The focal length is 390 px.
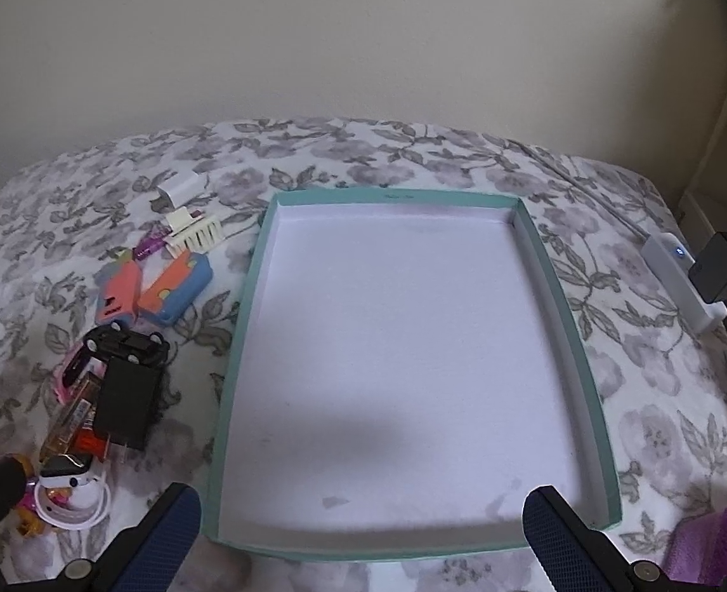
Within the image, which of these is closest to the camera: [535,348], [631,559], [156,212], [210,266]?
[631,559]

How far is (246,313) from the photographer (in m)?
0.262

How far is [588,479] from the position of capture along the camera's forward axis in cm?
19.7

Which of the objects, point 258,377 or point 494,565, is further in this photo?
point 258,377

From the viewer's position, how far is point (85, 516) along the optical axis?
0.176m

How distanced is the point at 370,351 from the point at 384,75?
1.394 ft

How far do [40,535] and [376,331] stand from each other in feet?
0.933

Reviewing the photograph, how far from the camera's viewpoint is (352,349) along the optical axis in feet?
0.873

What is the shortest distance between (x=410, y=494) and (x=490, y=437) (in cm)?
6.2

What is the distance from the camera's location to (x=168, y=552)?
0.231 feet

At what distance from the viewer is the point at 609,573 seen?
0.172 feet

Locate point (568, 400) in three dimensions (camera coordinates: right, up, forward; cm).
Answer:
(14.2, -6.6, 23.6)

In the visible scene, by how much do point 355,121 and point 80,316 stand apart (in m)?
0.429

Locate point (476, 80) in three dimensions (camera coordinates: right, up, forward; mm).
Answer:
(154, 311, 475)

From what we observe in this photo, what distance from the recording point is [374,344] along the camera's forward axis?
269mm

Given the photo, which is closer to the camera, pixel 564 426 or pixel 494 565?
pixel 494 565

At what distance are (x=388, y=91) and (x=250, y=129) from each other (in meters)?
0.204

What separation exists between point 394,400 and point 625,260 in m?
0.296

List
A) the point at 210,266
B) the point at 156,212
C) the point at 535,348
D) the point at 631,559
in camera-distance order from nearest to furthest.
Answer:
the point at 631,559
the point at 535,348
the point at 210,266
the point at 156,212

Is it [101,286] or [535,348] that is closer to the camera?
[535,348]

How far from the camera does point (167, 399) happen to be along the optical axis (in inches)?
9.60

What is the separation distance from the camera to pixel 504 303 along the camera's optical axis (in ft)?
0.964

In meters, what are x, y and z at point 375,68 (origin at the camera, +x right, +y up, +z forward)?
(0.018, 0.327, 0.489)
